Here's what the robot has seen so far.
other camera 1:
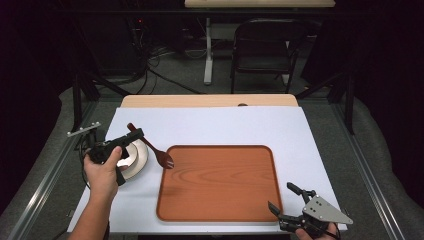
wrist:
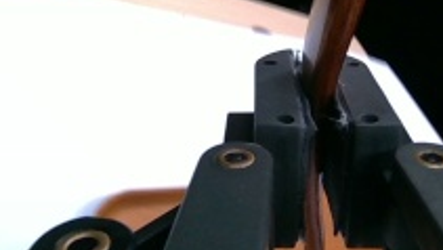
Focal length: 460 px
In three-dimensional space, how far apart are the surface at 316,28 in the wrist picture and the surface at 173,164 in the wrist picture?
26.6 cm
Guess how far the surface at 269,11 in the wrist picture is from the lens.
62.7 cm
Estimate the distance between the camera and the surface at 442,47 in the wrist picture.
130.1 cm
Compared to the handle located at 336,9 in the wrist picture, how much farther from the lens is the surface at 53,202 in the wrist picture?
20.1 cm
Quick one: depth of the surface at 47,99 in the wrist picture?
31.9 cm
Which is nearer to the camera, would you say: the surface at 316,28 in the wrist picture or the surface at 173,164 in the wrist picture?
the surface at 316,28 in the wrist picture
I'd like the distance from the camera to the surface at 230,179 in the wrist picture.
7.0 cm
